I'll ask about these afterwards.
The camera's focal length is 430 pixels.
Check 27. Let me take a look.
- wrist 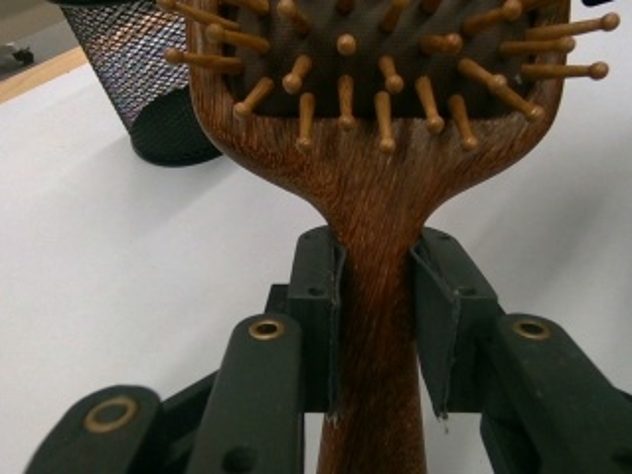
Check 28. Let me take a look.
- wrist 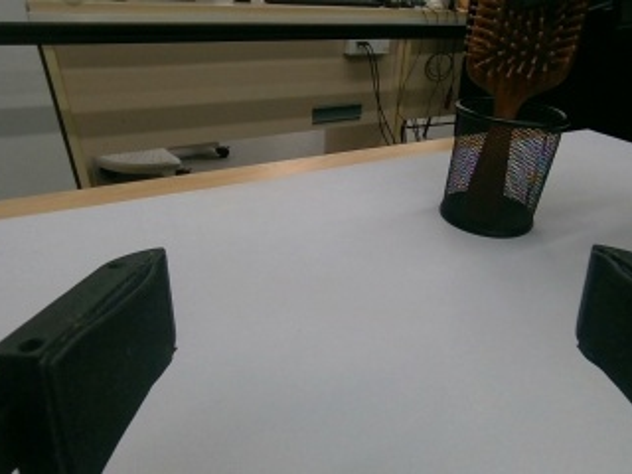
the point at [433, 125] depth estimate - 1737 mm
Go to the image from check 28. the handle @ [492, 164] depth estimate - 335 mm
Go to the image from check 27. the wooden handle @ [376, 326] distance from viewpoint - 85 mm
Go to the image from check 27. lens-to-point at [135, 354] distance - 186 mm
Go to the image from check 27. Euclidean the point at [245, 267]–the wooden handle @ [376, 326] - 132 mm
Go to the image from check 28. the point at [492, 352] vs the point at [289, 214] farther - the point at [289, 214]
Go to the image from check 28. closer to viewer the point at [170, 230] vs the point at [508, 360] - the point at [508, 360]
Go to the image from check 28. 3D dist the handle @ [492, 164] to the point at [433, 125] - 1497 mm
